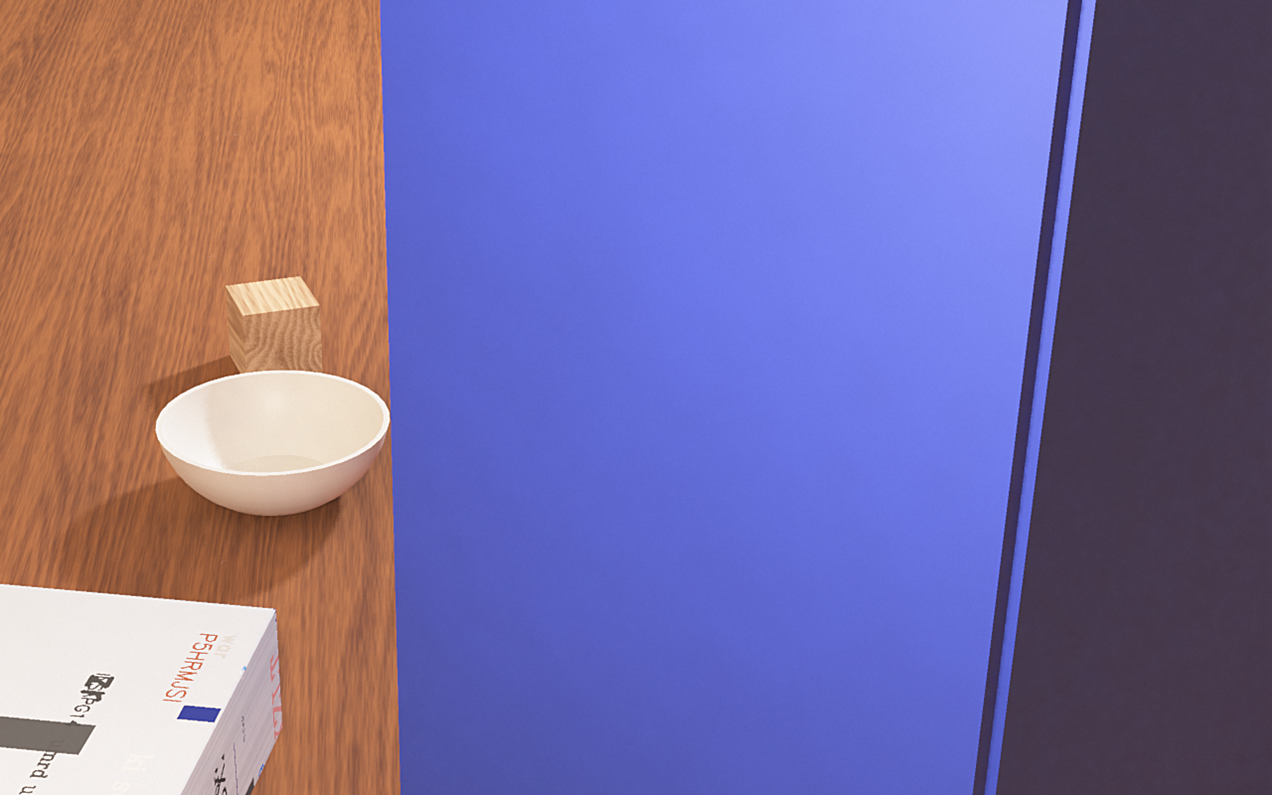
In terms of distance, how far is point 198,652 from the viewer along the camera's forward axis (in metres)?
0.883

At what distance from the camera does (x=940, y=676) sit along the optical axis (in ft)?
2.009

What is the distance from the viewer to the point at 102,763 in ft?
2.668

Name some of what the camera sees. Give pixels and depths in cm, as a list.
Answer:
- cube (274, 326): 123.8 cm

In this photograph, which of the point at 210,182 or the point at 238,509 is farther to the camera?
the point at 210,182

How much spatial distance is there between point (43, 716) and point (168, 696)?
0.049 meters

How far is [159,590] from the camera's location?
1043mm

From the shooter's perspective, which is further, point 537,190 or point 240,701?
point 240,701

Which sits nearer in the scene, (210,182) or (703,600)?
(703,600)

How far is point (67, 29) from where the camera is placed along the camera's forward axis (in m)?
1.867

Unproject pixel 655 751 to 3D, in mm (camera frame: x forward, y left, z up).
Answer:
(696, -6, -115)

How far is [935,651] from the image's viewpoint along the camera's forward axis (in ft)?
2.002

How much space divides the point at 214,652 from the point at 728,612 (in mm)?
309

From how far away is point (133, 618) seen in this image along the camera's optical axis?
35.63 inches

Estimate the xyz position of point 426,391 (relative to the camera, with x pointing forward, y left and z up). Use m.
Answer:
(0.702, 0.069, 0.002)

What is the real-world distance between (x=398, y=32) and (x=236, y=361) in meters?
0.644

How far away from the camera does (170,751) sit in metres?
0.821

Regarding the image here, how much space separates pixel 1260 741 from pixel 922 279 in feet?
1.255
